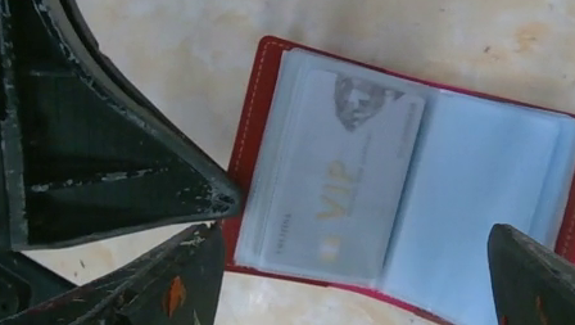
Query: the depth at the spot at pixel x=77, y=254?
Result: 35.7 cm
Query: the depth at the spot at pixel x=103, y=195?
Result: 21.0 cm
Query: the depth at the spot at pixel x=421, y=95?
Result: 24.1 cm
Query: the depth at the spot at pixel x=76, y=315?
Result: 9.0 cm
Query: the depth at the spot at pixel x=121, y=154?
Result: 20.4 cm
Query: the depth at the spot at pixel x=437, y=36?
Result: 24.8 cm
